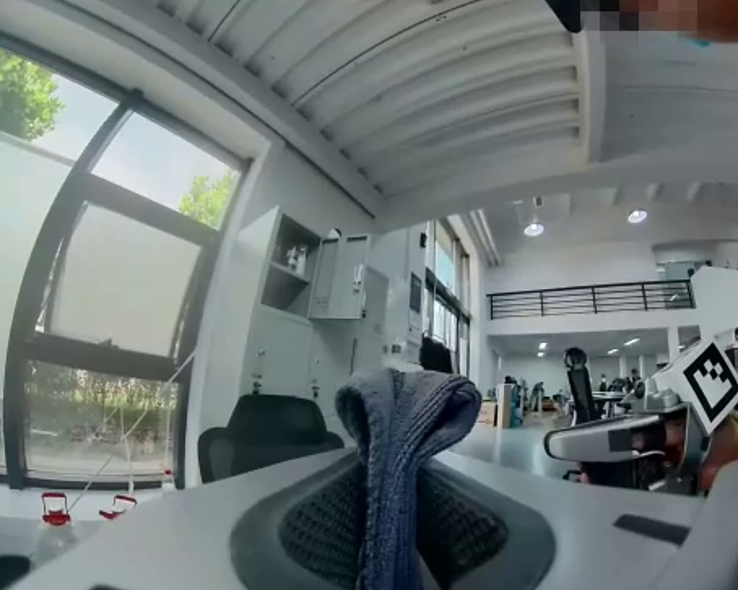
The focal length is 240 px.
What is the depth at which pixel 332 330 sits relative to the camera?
127.4 centimetres

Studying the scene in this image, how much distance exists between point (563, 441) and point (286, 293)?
1323mm

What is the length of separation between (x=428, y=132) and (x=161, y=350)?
2431 millimetres

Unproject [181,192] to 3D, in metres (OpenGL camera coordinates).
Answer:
(-1.244, 0.709, -1.413)

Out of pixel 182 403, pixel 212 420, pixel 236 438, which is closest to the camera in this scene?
pixel 236 438

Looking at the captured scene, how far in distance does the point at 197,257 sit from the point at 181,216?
0.922 feet

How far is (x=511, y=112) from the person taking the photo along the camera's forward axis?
4.821 ft

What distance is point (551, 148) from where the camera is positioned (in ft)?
5.25

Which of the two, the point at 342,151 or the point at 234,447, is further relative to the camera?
the point at 342,151

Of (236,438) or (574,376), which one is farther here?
(574,376)

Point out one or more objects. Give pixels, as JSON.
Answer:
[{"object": "grey-blue cloth", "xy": [395, 462]}]

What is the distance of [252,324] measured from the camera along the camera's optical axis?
3.027 feet

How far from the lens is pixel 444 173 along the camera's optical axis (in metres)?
2.16

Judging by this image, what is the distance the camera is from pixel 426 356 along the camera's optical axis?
3.23 meters

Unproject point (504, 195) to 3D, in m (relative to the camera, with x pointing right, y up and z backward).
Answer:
(1.145, 0.884, -1.912)

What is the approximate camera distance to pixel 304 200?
1875mm

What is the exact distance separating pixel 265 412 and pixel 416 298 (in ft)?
8.78

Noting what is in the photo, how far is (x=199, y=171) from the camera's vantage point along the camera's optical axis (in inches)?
59.74
